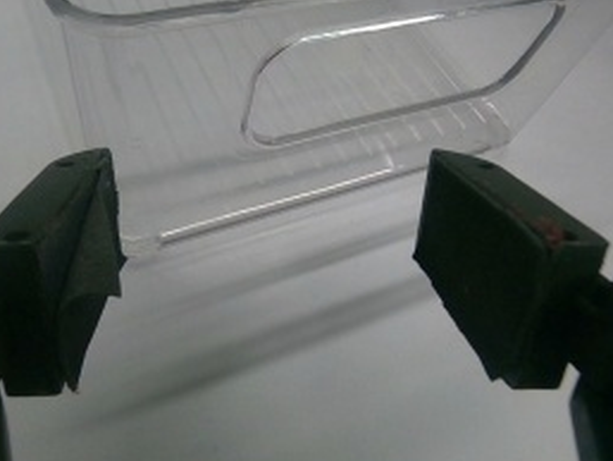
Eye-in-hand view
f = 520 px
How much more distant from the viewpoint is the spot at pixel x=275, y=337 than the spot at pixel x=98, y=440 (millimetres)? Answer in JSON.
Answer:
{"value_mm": 25}
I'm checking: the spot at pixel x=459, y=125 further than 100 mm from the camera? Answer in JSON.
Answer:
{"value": true}
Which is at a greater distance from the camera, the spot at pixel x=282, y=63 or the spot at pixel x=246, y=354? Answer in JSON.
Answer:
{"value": "spot at pixel x=282, y=63"}
